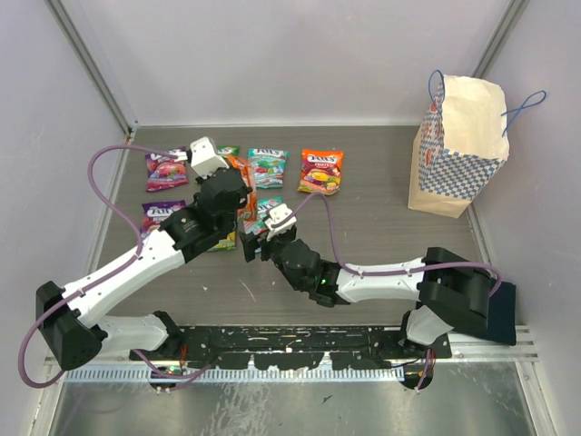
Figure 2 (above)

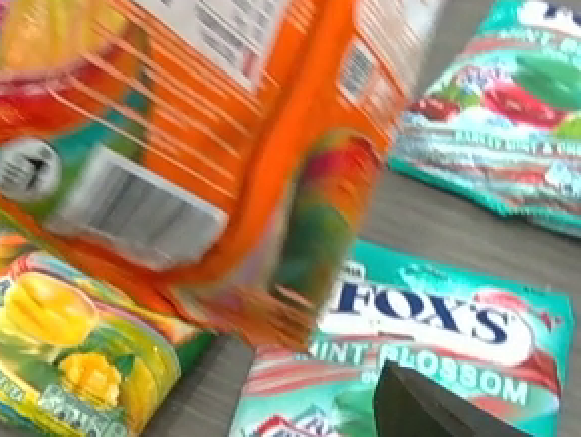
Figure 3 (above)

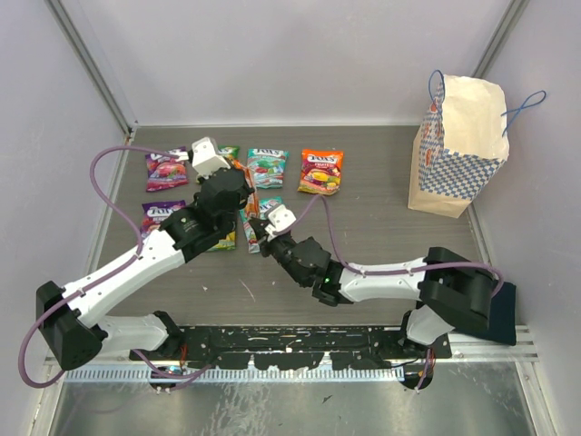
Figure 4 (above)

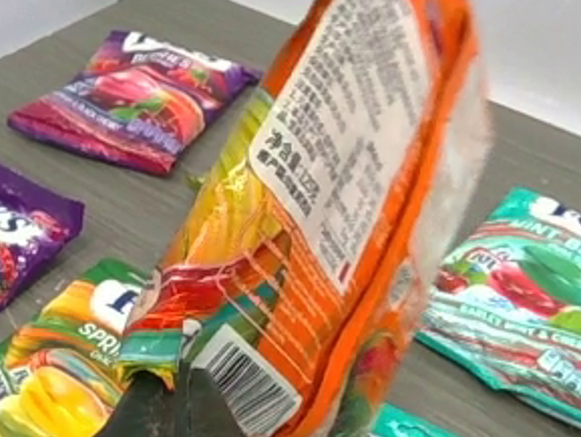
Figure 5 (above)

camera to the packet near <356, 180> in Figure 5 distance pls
Roughly 17.1 cm
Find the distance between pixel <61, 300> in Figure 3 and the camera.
Roughly 35.4 cm
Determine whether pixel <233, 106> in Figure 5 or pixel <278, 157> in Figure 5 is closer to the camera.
Pixel <278, 157> in Figure 5
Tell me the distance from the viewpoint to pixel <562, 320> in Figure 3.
Roughly 36.4 cm
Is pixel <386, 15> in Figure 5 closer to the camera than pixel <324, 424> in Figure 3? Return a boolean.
True
